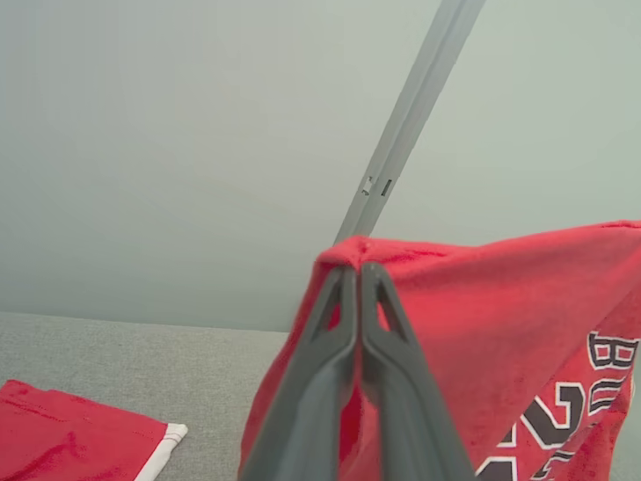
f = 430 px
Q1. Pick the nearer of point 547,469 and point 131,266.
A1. Point 547,469

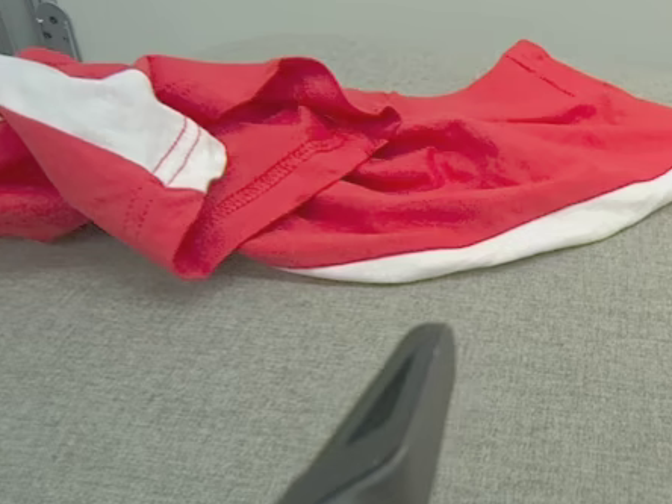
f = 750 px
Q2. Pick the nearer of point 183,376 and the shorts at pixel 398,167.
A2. Point 183,376

